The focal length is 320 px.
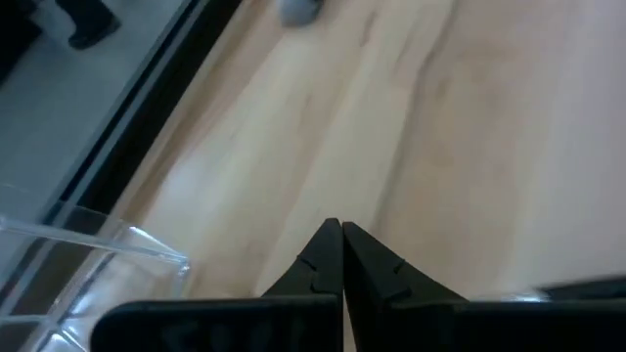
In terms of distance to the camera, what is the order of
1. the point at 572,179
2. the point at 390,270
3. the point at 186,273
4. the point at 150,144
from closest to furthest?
the point at 390,270, the point at 572,179, the point at 186,273, the point at 150,144

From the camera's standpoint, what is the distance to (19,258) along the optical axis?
146 millimetres

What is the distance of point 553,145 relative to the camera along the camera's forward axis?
126mm

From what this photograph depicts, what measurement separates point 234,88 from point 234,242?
0.088 metres

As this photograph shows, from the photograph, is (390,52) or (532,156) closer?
(532,156)

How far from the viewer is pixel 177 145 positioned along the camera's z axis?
175mm

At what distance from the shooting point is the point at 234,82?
18.1 cm

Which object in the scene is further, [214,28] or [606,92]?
[214,28]

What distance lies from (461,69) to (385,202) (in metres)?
0.074

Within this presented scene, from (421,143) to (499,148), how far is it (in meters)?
0.031

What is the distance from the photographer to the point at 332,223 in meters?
0.102

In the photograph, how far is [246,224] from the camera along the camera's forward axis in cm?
14.7

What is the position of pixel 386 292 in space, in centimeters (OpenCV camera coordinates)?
(1.4, 2.2, 6.2)

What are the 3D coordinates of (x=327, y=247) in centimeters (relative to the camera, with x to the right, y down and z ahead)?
(0.3, 1.8, 8.2)

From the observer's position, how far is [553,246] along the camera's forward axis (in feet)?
0.374

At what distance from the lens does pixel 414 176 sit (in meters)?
0.136

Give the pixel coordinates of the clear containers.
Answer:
(93, 256)

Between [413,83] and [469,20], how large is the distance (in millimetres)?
45
